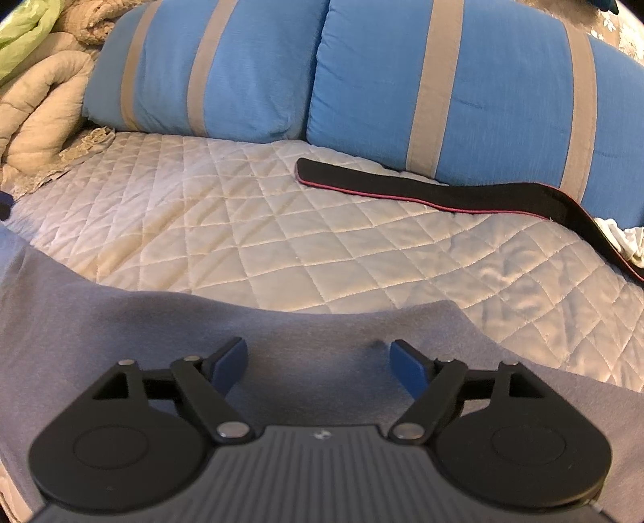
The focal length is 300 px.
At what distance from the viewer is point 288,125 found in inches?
16.88

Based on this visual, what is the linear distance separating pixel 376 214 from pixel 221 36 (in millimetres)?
424

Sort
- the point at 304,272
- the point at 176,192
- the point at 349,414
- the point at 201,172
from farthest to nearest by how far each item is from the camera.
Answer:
the point at 201,172 → the point at 176,192 → the point at 304,272 → the point at 349,414

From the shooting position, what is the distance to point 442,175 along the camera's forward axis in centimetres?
36.7

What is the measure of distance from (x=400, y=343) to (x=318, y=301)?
0.101m

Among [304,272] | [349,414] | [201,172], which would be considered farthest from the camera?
[201,172]

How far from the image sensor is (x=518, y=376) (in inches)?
2.97

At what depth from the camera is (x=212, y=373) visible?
0.091m

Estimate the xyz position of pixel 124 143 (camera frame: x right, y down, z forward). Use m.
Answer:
(-0.415, -0.273, 0.493)

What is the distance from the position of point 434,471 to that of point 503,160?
0.394 meters

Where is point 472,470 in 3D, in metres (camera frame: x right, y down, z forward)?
(0.029, 0.038, 0.042)

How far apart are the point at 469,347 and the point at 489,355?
12mm

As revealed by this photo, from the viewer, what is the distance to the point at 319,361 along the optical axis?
14.7 centimetres

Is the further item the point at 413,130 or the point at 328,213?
the point at 413,130

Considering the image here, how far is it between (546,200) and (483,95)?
6.13 inches

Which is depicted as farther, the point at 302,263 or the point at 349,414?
the point at 302,263

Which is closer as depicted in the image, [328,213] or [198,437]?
[198,437]

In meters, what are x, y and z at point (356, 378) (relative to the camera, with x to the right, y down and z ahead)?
(0.017, 0.050, 0.134)

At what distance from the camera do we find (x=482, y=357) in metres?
0.136

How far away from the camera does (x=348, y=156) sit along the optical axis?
1.341 feet

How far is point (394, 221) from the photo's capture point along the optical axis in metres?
0.308

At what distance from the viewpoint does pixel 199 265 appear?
9.42 inches

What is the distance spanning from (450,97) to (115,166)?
1.786ft
